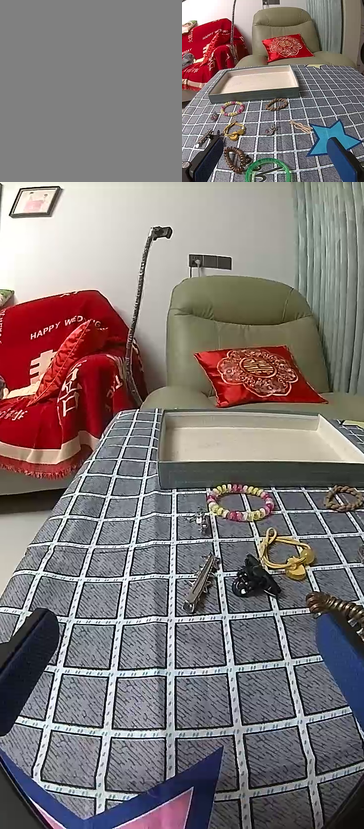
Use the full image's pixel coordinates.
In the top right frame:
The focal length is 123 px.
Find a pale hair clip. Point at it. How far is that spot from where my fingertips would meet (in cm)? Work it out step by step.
Where the fingertips would meet: pixel (275, 137), depth: about 12.9 cm
Pale hair clip: pixel (300, 126), depth: about 27.6 cm
Forward = object depth - fingertip depth = 27.6 - 12.9 = 14.7 cm
Right of the fingertips: about 5.9 cm
Down from the fingertips: about 1.5 cm
Distance = sqrt(forward^2 + right^2 + down^2) = sqrt(14.7^2 + 5.9^2 + 1.5^2) = 15.9 cm
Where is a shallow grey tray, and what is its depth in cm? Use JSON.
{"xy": [256, 94], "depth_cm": 35.8}
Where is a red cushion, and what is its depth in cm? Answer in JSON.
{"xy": [286, 46], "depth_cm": 103.2}
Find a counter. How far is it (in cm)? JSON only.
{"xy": [337, 97], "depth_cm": 35.7}
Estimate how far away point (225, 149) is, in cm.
21.6
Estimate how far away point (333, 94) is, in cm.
37.2
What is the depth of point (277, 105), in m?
0.35
